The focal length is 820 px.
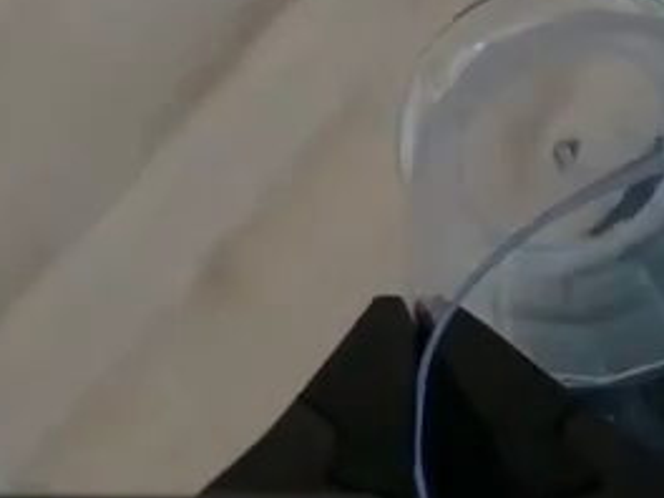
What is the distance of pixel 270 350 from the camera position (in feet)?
1.191

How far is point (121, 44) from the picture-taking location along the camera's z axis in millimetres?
298

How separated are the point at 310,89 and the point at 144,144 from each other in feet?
0.239

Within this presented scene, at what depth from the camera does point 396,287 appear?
0.384 m

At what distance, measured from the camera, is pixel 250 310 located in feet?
1.158

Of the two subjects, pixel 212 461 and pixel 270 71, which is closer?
pixel 270 71

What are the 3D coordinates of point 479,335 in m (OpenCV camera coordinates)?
(0.016, 0.010, 0.091)

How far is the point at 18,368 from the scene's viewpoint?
31.4cm

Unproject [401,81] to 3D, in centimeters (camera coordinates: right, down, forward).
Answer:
(3.1, -7.4, 35.5)

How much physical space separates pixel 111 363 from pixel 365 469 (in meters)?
0.284

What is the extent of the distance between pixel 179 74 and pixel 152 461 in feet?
0.536

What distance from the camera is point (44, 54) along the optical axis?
0.287 m

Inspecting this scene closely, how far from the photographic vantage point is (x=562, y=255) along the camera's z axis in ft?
0.578

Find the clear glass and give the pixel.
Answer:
(609,194)

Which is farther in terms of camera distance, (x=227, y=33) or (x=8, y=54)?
(x=227, y=33)

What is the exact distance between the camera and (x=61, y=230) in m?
0.307

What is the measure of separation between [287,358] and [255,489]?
0.311 meters

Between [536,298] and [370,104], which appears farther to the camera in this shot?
[370,104]
